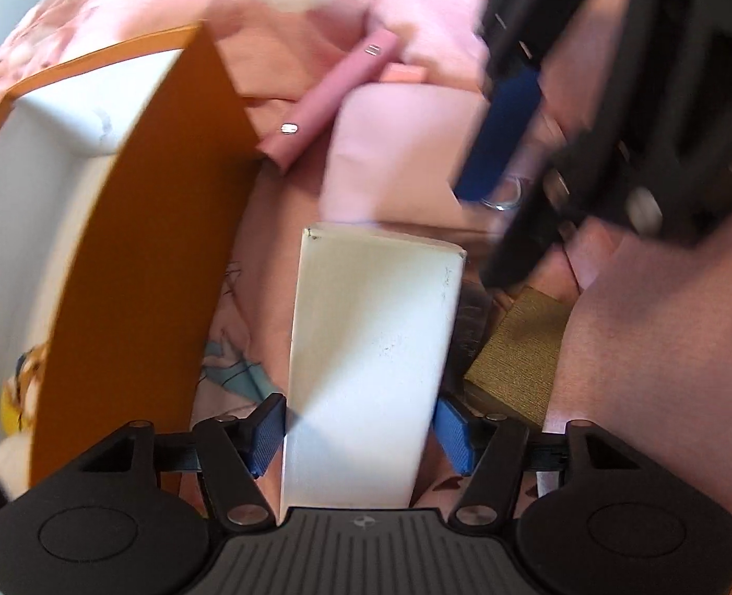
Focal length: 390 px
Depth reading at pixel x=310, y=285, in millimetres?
113 mm
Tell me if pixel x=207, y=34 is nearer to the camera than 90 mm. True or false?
false
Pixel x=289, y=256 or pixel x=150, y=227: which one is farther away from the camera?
pixel x=289, y=256
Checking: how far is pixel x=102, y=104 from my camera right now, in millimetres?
215 mm
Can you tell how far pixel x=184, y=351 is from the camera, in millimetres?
199 mm
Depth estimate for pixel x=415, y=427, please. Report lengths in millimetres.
127 mm
